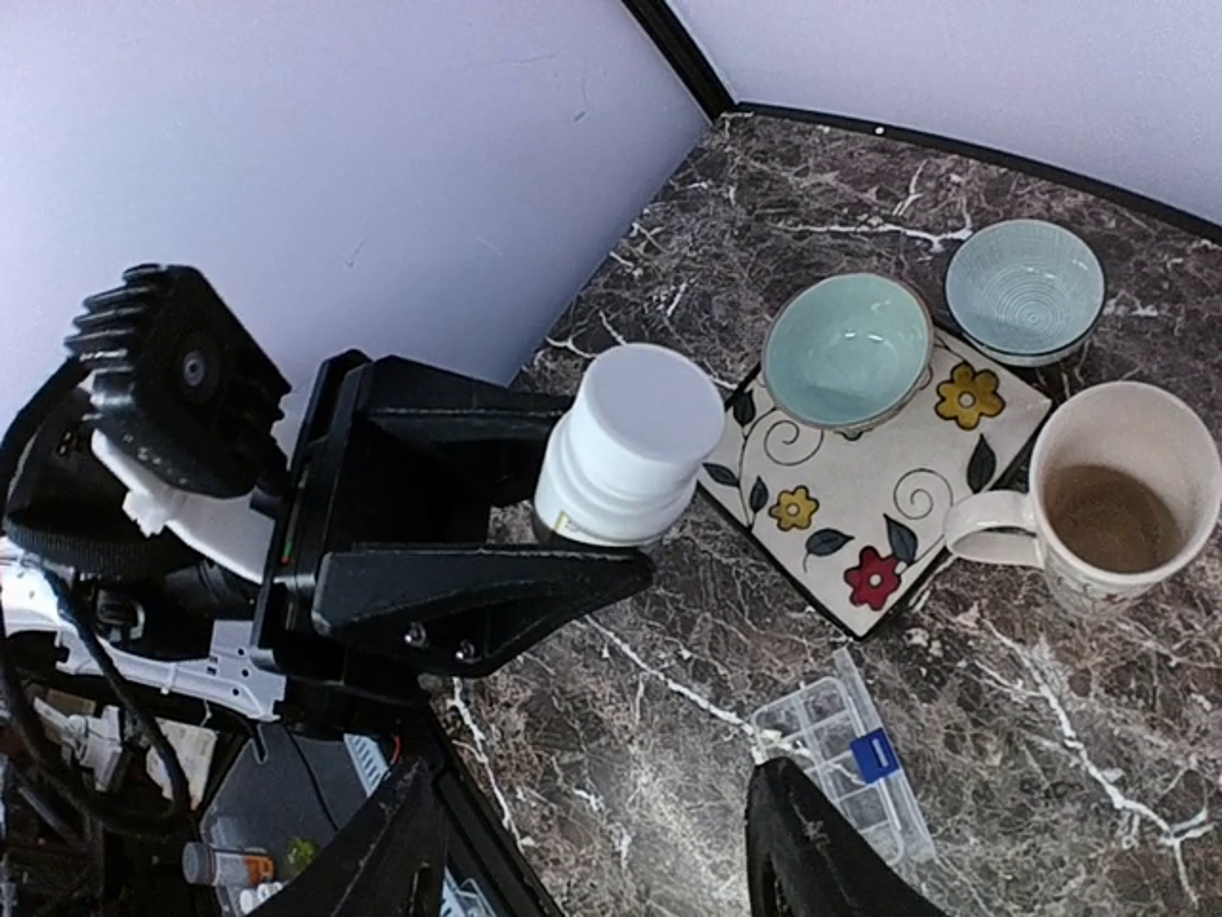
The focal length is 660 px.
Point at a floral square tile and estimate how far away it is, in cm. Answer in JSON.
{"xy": [846, 511], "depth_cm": 42.4}
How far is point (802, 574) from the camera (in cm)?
42.0
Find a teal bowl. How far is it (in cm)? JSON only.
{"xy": [850, 342], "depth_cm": 43.5}
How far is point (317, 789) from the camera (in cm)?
63.5
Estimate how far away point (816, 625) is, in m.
0.413
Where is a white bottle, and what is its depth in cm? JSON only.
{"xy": [642, 425], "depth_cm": 11.8}
